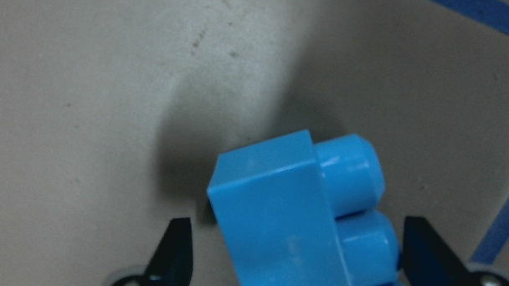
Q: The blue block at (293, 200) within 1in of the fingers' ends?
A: No.
